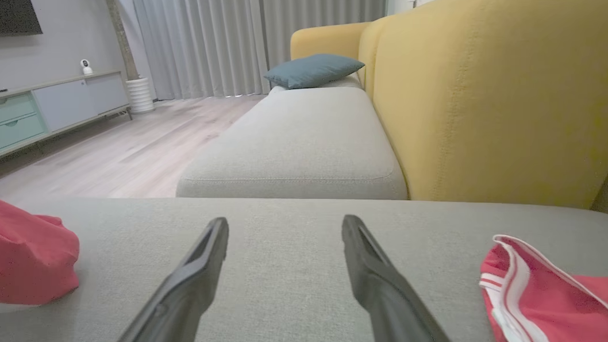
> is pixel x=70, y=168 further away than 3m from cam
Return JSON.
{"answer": false}
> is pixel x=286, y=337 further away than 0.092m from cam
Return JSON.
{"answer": true}
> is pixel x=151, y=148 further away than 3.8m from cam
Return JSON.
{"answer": false}
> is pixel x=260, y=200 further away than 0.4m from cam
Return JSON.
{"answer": true}
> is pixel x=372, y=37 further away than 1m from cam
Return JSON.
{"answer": true}
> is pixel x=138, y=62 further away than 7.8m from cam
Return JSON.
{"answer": false}
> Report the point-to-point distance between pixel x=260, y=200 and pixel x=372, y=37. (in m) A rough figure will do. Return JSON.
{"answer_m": 1.4}
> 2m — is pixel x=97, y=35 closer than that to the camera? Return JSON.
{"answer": false}
